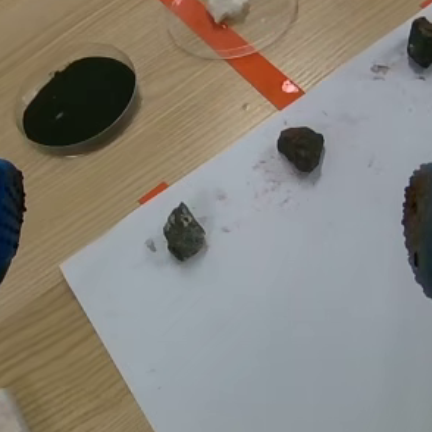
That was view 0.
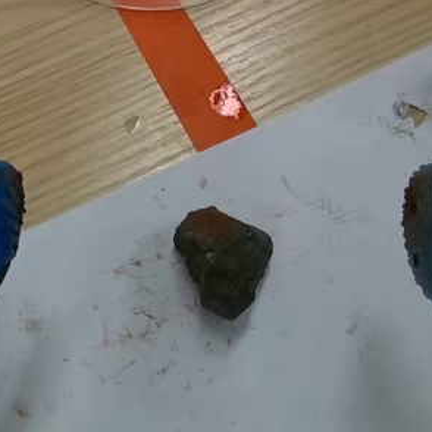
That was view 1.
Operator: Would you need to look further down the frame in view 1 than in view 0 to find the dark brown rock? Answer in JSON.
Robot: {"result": "yes"}
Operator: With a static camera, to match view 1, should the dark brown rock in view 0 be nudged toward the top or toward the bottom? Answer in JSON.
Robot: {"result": "toward the bottom"}
